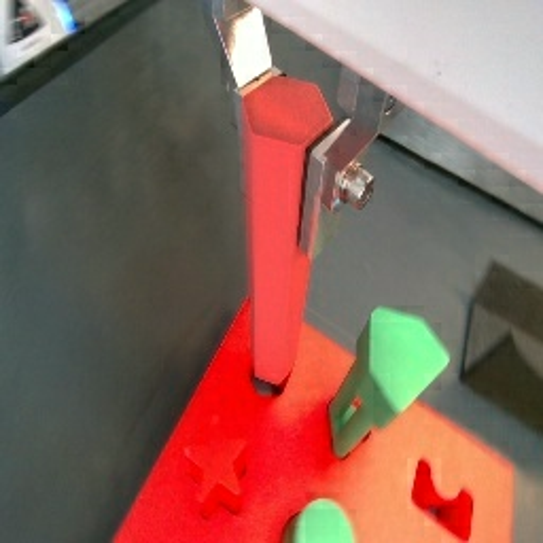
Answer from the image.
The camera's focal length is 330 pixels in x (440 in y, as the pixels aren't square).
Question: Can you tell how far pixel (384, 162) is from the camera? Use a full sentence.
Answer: From the look of it, pixel (384, 162) is 462mm from the camera.

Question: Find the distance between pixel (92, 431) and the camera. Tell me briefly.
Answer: The distance from the camera to pixel (92, 431) is 226mm.

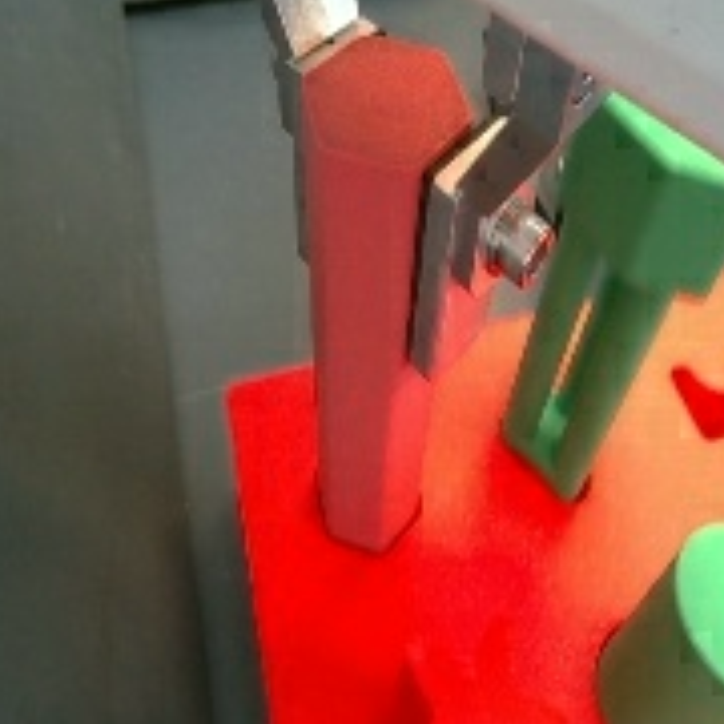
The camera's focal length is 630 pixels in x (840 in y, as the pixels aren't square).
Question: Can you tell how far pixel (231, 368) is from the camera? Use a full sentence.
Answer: From the look of it, pixel (231, 368) is 290mm from the camera.

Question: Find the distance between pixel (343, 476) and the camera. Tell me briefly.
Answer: The distance from the camera to pixel (343, 476) is 171mm.

